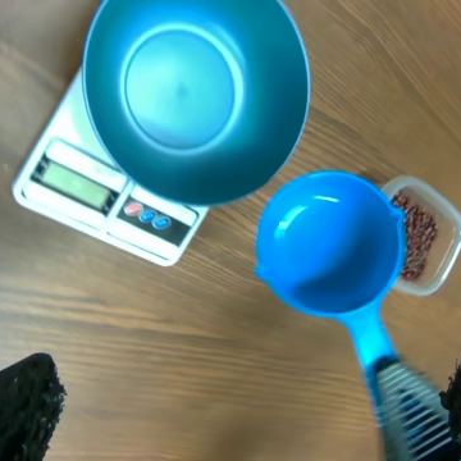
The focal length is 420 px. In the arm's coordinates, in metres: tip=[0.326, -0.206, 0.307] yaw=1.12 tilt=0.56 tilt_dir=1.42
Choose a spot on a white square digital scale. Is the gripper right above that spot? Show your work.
White square digital scale: pixel (74, 187)
Where the gripper would land: (77, 178)
Error right in the image ~ -0.003 m
Error up in the image ~ -0.008 m
Image right, in the arm's axes = (cos(yaw), sin(yaw)) = (cos(1.12), sin(1.12)) = (0.436, 0.900)
Image up, in the arm's axes = (-sin(yaw), cos(yaw)) = (-0.900, 0.436)
Move = error right * image right + error up * image up = -0.003 * (0.436, 0.900) + (-0.008) * (-0.900, 0.436) = (0.006, -0.006) m
New position = tip + move = (0.326, -0.206) + (0.006, -0.006) = (0.332, -0.212) m
Length of the move = sqrt(0.006**2 + (-0.006)**2) = 0.008 m
Lined up (within 0.02 m)? 0.008 < 0.02, so yes
